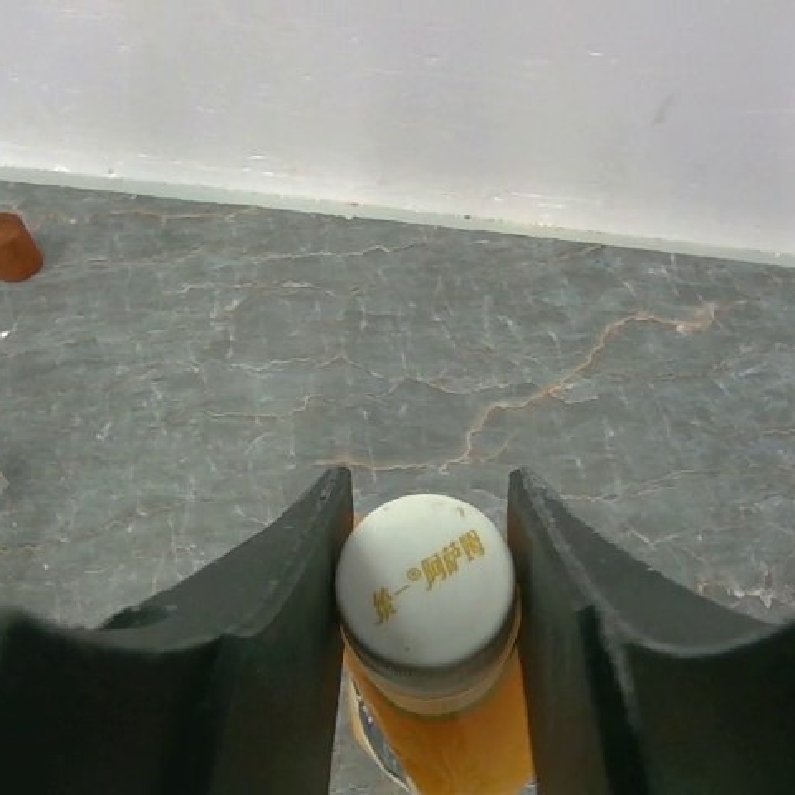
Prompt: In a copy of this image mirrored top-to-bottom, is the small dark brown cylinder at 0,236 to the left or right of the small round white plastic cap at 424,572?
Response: left

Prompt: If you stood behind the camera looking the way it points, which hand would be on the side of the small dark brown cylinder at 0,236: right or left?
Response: left

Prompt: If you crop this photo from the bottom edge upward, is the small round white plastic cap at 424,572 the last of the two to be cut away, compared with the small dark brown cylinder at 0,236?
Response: no

